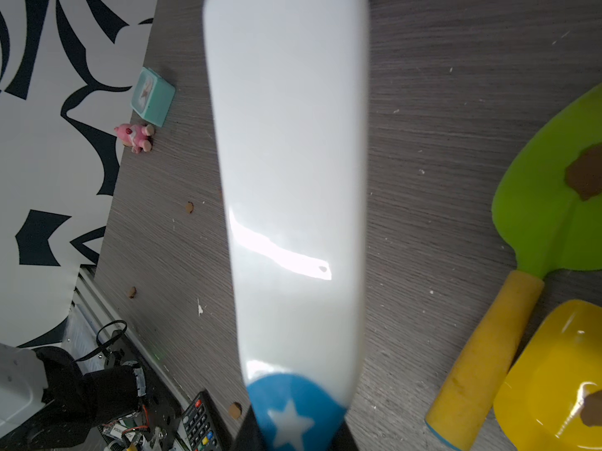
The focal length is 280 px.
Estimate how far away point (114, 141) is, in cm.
52.1
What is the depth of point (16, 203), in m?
0.457
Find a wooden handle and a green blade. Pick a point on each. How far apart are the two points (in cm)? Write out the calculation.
Wooden handle: at (463, 401), depth ≈ 15.6 cm
Green blade: at (593, 121), depth ≈ 14.8 cm
Difference across the image ≈ 15.7 cm
Depth difference = 15.6 - 14.8 = 0.8 cm
Straight-line distance = √(difference across the image² + depth difference²) = √(15.7² + 0.8²) = 15.7 cm
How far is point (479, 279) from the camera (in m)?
0.182
